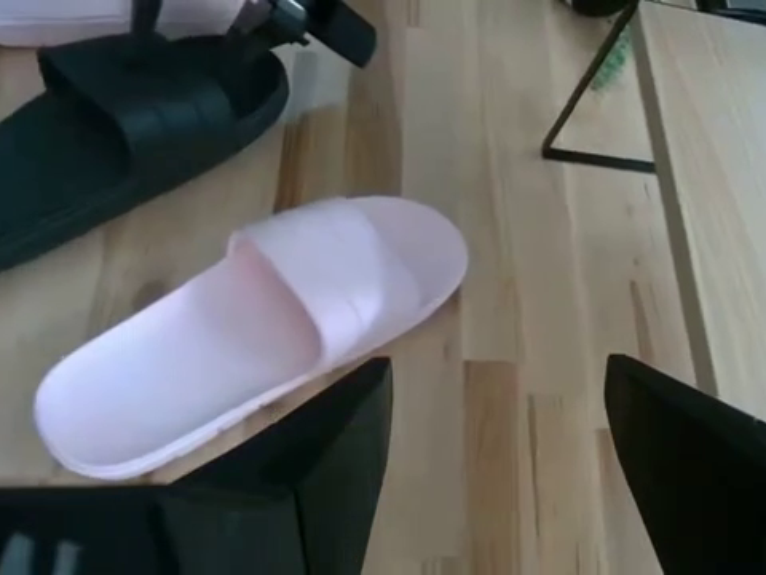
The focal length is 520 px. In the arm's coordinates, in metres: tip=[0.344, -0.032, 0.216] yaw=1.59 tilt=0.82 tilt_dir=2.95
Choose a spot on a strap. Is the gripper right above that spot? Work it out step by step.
Strap: at (157, 98)
Spot straight below the gripper: (392, 476)
Error right in the image ≈ -0.154 m
Error up in the image ≈ 0.197 m
Image right, in the arm's axes = (cos(yaw), sin(yaw)) = (cos(1.59), sin(1.59)) = (-0.019, 1.000)
Image up, in the arm's axes = (-sin(yaw), cos(yaw)) = (-1.000, -0.019)
Move = error right × image right + error up × image up = -0.154 × (-0.019, 1.000) + 0.197 × (-1.000, -0.019) = (-0.194, -0.158) m
Goal = tip + move = (0.344, -0.032) + (-0.194, -0.158) = (0.150, -0.190) m
Length of the move = √((-0.194)² + (-0.158)²) = 0.250 m
Lined up (within 0.02 m)? 0.250 ≥ 0.02, so no
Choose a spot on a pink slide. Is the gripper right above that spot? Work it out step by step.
Pink slide: at (335, 273)
Spot straight below the gripper: (392, 476)
Error right in the image ≈ -0.043 m
Error up in the image ≈ 0.099 m
Image right, in the arm's axes = (cos(yaw), sin(yaw)) = (cos(1.59), sin(1.59)) = (-0.019, 1.000)
Image up, in the arm's axes = (-sin(yaw), cos(yaw)) = (-1.000, -0.019)
Move = error right × image right + error up × image up = -0.043 × (-0.019, 1.000) + 0.099 × (-1.000, -0.019) = (-0.098, -0.045) m
Goal = tip + move = (0.344, -0.032) + (-0.098, -0.045) = (0.246, -0.077) m
Length of the move = √((-0.098)² + (-0.045)²) = 0.108 m
Lined up (within 0.02 m)? 0.108 ≥ 0.02, so no
